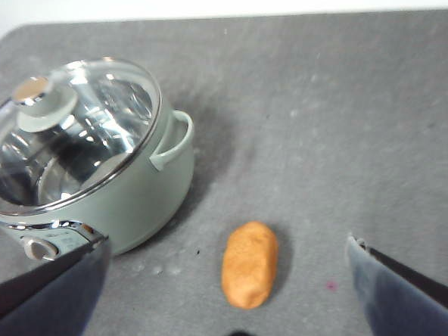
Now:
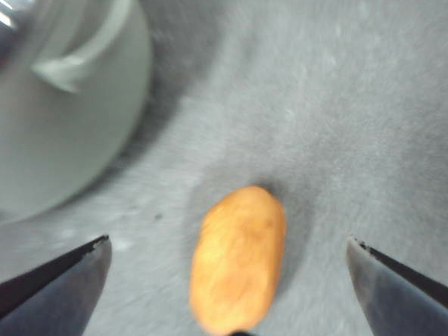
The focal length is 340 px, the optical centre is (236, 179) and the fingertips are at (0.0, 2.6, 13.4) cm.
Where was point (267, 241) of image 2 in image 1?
[265, 243]
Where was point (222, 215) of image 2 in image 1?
[237, 233]
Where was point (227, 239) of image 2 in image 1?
[241, 243]
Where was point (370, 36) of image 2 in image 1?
[319, 145]
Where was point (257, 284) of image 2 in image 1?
[260, 265]
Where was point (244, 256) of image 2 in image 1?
[252, 250]
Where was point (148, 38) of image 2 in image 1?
[193, 151]
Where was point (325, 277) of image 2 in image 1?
[305, 278]
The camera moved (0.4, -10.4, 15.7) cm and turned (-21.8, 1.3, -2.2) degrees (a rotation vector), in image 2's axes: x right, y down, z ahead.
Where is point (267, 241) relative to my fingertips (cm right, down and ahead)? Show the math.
Same point in image 1: (265, 243)
Lens distortion: small
Corrected for the turn = (265, 243) rotated by (21.8, -1.3, 2.2) degrees = (257, 113)
Disparity in y = 113 - 241 = -128 px
Pixels from centre = 113 - 179 = -66 px
Depth = (focal length * move down - pixels from centre * move ahead) / disparity = (340 * (-10.4) - (-66) * 15.7) / (-128) = (-3536 - (-1036.2)) / (-128) = -2499.8 / (-128) = 19.5 cm
Right of the camera = (x - centre x) * depth / focal length = (267 - 236) * 19.5 / 340 = 1.8 cm
Down from the camera = (y - centre y) * depth / focal length = (241 - 179) * 19.5 / 340 = 3.6 cm
From the fingertips = (right, down, depth) - fingertips = (1.8, 3.6, 19.5) - (0.0, 2.6, 13.4) = (1.8, 1.0, 6.1) cm
Is that point where the fingertips would close? no
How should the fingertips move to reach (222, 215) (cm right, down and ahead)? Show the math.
Same point in image 1: (237, 233)
Lens distortion: small
Corrected for the turn = (237, 233) rotated by (21.8, -1.3, 2.2) degrees = (230, 102)
Disparity in y = 102 - 215 = -113 px
Pixels from centre = 102 - 179 = -77 px
Depth = (focal length * move down - pixels from centre * move ahead) / disparity = (340 * (-10.4) - (-77) * 15.7) / (-113) = (-3536 - (-1208.9)) / (-113) = -2327.1 / (-113) = 20.6 cm
Right of the camera = (x - centre x) * depth / focal length = (222 - 236) * 20.6 / 340 = -0.8 cm
Down from the camera = (y - centre y) * depth / focal length = (215 - 179) * 20.6 / 340 = 2.2 cm
From the fingertips = (right, down, depth) - fingertips = (-0.8, 2.2, 20.6) - (0.0, 2.6, 13.4) = (-0.8, -0.4, 7.2) cm
Is that point where the fingertips would close? no
